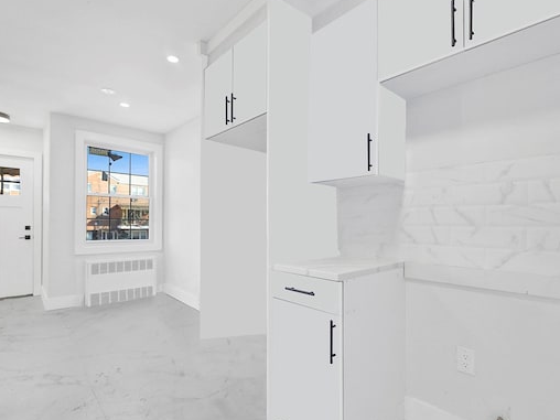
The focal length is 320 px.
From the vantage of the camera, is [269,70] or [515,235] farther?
[269,70]

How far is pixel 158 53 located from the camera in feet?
9.20

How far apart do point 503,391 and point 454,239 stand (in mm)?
718

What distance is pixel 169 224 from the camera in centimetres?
482

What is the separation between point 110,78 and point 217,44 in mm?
1353

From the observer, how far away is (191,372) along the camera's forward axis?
2.27 m

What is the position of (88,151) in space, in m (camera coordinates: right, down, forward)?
(-2.73, -0.83, 4.47)

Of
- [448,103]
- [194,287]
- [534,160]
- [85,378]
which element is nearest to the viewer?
[534,160]

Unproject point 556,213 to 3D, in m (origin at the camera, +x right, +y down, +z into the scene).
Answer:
(1.16, 0.02, 1.36)

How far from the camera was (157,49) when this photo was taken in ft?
8.98

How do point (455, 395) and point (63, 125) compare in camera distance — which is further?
point (63, 125)

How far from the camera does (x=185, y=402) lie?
1.88 m

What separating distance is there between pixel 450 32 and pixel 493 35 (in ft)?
0.57

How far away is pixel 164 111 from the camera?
13.5 feet

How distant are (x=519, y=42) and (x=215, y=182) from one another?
2222mm

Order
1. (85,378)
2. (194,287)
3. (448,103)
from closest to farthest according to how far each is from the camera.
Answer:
(448,103) < (85,378) < (194,287)

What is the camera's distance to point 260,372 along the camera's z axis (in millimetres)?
2295

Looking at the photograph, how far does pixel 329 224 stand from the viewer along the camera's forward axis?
6.98 feet

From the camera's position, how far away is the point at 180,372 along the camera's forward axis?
2.27 meters

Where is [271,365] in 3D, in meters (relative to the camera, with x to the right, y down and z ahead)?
(-0.04, 0.82, 1.64)

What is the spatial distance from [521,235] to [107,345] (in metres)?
3.14

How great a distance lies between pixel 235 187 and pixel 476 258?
6.46ft
